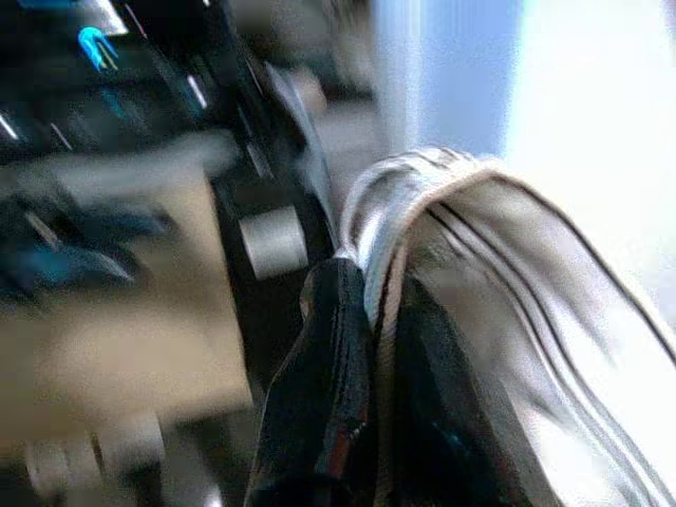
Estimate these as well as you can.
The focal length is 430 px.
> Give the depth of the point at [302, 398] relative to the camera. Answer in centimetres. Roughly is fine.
It's 6 centimetres away.
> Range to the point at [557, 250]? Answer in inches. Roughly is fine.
The point at [557, 250] sits about 4 inches away.
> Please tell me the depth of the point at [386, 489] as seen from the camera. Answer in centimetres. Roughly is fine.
The camera is 7 centimetres from the point at [386, 489].
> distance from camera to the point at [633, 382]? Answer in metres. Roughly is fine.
0.10 metres from the camera.
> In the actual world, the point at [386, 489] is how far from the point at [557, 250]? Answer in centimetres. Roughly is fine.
The distance is about 6 centimetres.
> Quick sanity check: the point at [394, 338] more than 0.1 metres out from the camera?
No.
